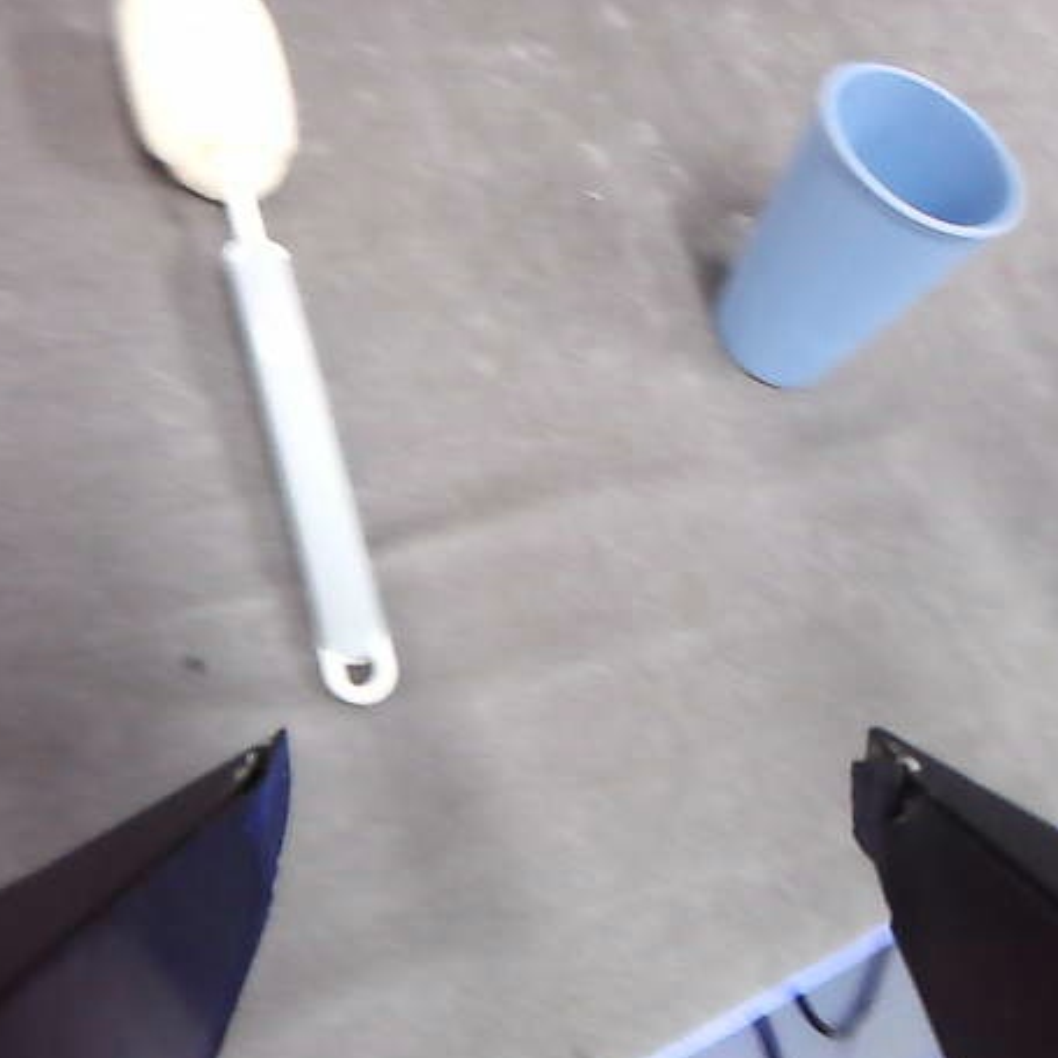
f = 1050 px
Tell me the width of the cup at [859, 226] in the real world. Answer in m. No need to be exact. I'd estimate 0.07 meters.
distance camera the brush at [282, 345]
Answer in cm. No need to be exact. Its depth is about 35 centimeters.
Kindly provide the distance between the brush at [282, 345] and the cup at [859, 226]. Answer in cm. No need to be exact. 19 centimeters
